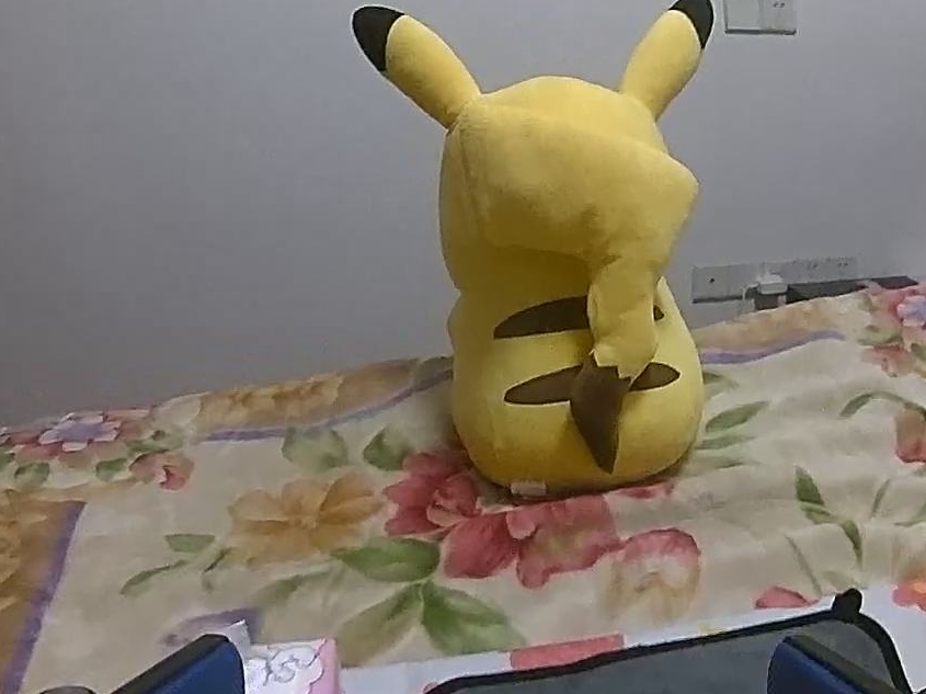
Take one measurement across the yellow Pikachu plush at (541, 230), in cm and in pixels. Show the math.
Actual size ≈ 36.4 cm
Opposite edges: (535, 78), (553, 491)
Size in the image = √((553 − 535)² + (491 − 78)²) = 413 px
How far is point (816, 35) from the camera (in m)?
1.537
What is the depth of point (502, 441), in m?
0.711
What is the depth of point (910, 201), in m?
1.756
